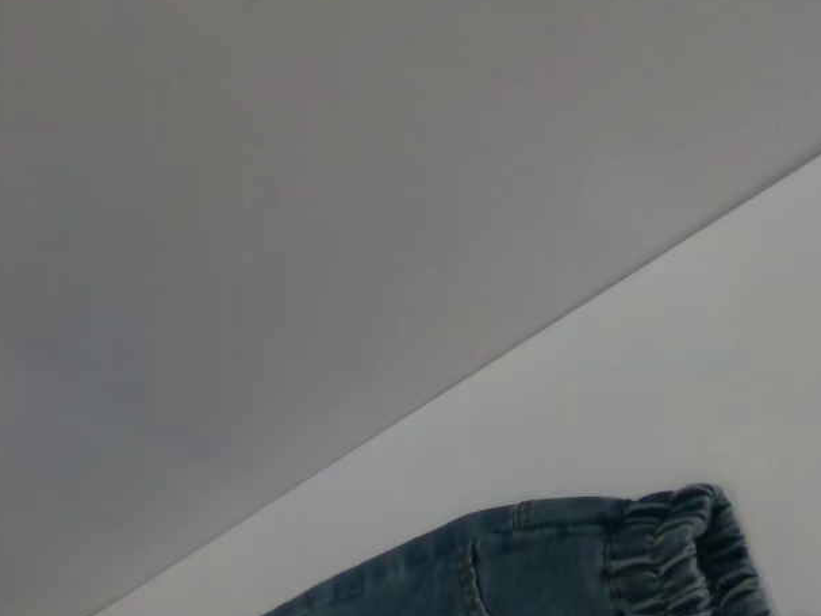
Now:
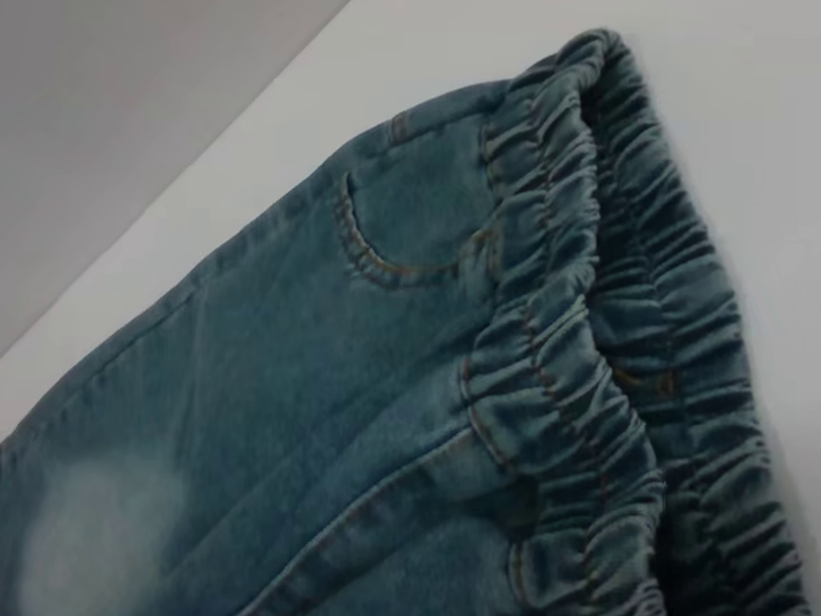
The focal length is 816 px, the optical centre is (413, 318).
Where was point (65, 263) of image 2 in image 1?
[171, 551]
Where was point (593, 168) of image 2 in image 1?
[708, 613]
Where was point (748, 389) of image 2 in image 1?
out of view
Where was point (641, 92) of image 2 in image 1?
[741, 542]
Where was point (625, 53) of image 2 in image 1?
[727, 505]
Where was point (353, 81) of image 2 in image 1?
[473, 450]
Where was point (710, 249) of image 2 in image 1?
out of view
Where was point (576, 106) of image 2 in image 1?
[694, 555]
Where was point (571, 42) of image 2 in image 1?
[684, 490]
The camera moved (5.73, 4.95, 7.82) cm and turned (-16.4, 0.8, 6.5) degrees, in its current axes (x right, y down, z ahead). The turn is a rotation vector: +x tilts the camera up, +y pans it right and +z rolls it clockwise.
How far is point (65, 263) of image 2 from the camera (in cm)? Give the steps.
In image 1: (171, 551)
Lens distortion: small
With the camera's turn undone = (171, 551) rotated by (16.4, -0.8, -6.5) degrees = (183, 338)
Disparity in x = 183 - 65 = 118 px
Pixels from centre = 183 - 413 = -230 px
Depth = (focal length × move right - pixels from centre × move ahead) / disparity = (816 × 5.73 - (-230) × 7.82) / 118 = (4675.68 - (-1798.6)) / 118 = 6474.28 / 118 = 54.9 cm
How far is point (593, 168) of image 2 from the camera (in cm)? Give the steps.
In image 1: (708, 613)
Lens distortion: small
With the camera's turn undone = (708, 613) rotated by (16.4, -0.8, -6.5) degrees = (697, 335)
Disparity in y = 335 - 168 = 167 px
Pixels from centre = 335 - 318 = 17 px
Depth = (focal length × move down - pixels from centre × move ahead) / disparity = (816 × 4.95 - 17 × 7.82) / 167 = (4039.2 - 132.94) / 167 = 3906.26 / 167 = 23.4 cm
